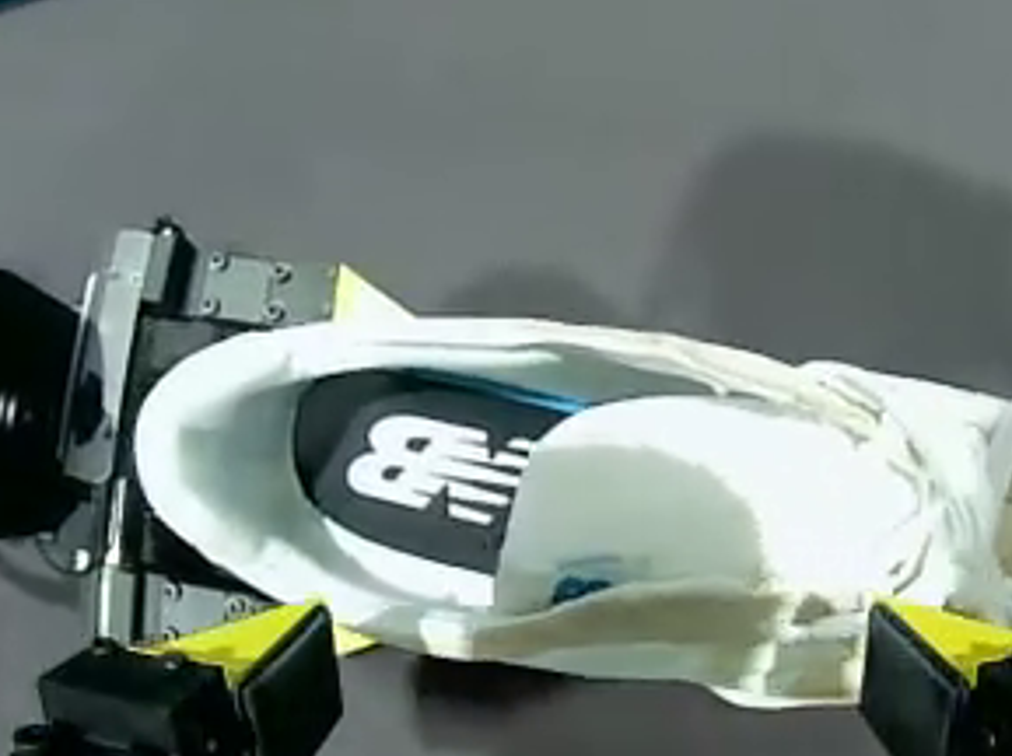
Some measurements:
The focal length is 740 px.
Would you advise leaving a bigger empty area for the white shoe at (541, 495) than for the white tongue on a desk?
Yes.
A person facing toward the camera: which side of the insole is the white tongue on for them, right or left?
Left.
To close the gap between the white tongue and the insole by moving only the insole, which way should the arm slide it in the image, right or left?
Right.
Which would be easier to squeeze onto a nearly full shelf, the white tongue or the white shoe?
The white tongue.
